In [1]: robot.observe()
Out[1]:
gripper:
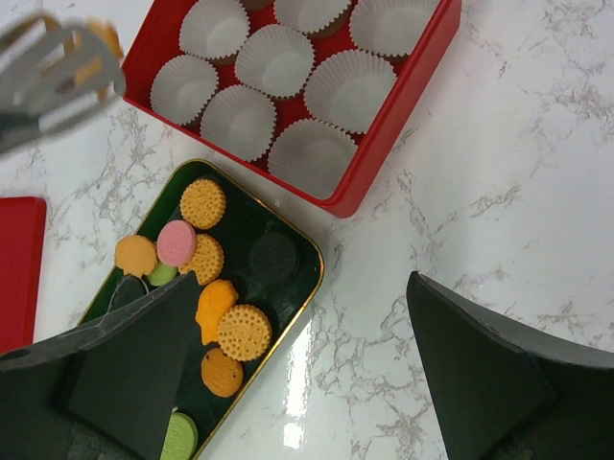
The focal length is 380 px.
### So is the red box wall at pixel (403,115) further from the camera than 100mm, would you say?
Yes

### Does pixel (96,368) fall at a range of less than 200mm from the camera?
Yes

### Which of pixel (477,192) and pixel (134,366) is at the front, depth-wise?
Pixel (134,366)

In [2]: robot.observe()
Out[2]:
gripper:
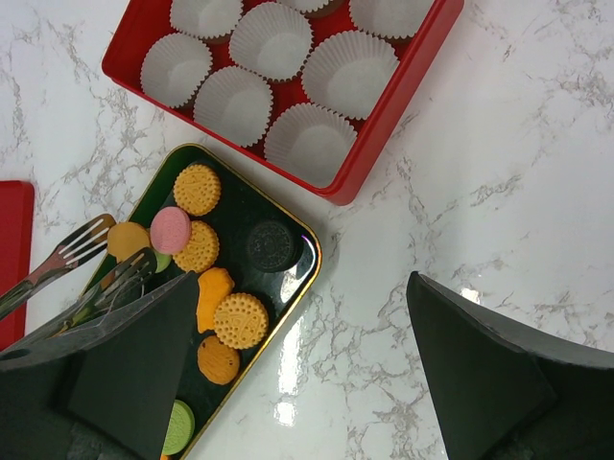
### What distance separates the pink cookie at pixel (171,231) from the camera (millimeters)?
341mm

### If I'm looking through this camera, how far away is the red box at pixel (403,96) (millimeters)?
279mm

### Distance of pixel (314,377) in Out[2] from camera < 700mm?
Yes

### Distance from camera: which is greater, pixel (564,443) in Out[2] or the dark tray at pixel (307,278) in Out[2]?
The dark tray at pixel (307,278) in Out[2]

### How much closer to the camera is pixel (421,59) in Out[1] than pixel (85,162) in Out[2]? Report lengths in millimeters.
144mm

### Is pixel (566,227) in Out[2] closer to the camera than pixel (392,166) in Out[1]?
Yes

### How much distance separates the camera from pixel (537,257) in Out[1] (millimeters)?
271mm

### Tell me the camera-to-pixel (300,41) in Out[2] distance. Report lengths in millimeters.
310mm

